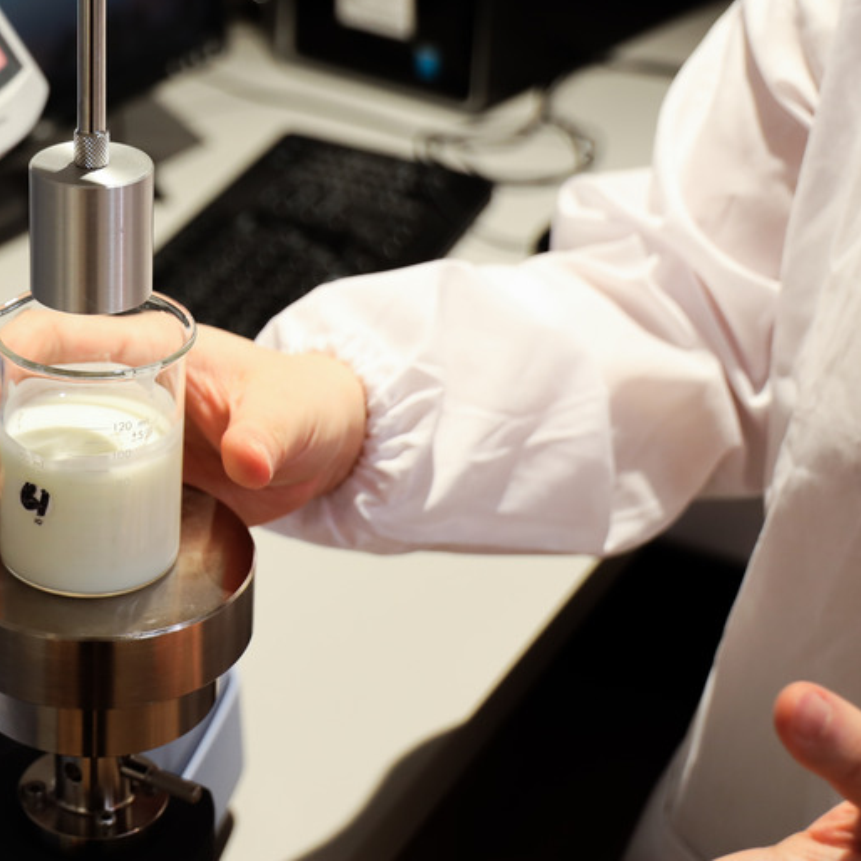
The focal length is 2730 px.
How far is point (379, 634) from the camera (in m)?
1.071
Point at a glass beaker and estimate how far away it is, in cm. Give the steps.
Location: (87, 444)
Edge pixels: (87, 319), (87, 592)
Size in pixels = 592 - 319 = 273 px
Actual size ≈ 8.4 cm
Depth = focal length × actual size / size in pixels = 2730 × 8.4 / 273 = 84.0 cm
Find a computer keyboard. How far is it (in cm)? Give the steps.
Location: (314, 226)
Edge pixels: (156, 275), (481, 178)
Size in pixels = √((481 - 156)² + (275 - 178)²) = 339 px
Actual size ≈ 17.3 cm
Depth = focal length × actual size / size in pixels = 2730 × 17.3 / 339 = 139.3 cm
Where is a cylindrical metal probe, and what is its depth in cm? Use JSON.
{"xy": [89, 191], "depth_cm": 78.1}
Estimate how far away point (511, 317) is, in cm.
101.9
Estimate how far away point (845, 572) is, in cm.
98.4
